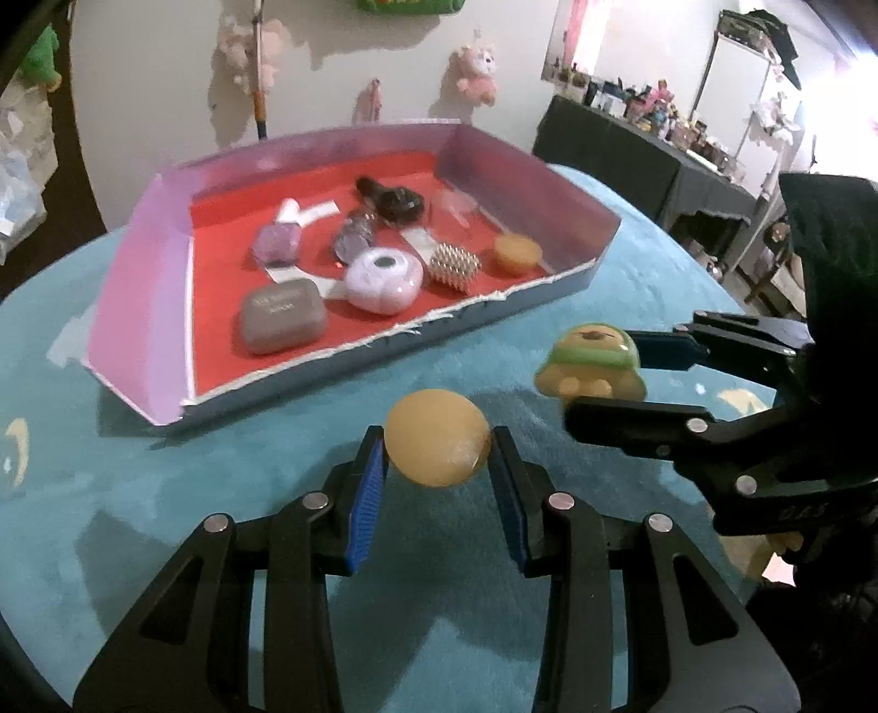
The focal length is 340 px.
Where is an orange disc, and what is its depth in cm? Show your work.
Location: (437, 436)
Edge pixels: (383, 438), (490, 438)
Size in the image = 490 - 383 = 107 px
Actual size ≈ 3.7 cm
Distance = focal length × actual size / size in the image = 340 × 3.7 / 107 = 11.8 cm
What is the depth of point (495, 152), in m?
0.286
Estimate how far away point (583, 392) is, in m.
0.117
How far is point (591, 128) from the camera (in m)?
0.997
